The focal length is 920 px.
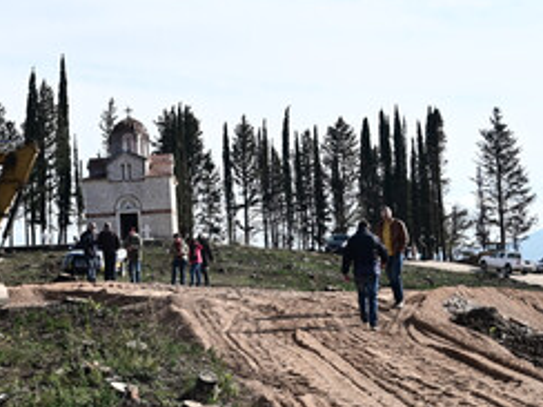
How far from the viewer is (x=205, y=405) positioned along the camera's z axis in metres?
8.81

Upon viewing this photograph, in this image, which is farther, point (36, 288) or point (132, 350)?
point (36, 288)

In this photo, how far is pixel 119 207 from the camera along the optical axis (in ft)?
189

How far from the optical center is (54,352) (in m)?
10.9

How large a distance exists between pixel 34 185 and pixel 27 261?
888 inches

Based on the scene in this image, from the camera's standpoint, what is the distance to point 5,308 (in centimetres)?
1502

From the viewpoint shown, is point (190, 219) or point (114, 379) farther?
point (190, 219)

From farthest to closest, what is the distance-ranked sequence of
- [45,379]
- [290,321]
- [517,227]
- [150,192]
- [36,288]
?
[517,227], [150,192], [36,288], [290,321], [45,379]

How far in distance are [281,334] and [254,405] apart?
14.3ft

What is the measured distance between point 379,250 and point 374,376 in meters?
3.75

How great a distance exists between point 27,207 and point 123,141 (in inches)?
421

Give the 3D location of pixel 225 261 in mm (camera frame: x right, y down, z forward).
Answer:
(-2303, 2845, 45618)

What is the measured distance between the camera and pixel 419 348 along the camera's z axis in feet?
46.3

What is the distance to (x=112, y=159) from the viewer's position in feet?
192

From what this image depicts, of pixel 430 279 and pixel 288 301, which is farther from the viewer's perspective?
pixel 430 279

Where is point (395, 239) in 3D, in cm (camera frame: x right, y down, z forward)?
(231, 66, 1798)

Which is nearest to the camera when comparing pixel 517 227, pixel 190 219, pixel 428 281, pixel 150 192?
pixel 428 281

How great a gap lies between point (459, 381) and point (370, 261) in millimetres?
3500

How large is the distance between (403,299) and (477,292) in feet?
10.00

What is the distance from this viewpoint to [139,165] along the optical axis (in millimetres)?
57744

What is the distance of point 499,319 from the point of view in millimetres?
18110

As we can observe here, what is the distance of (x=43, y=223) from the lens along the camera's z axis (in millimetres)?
65210

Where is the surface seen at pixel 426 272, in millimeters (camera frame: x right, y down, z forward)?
(7514, 3358, 46828)
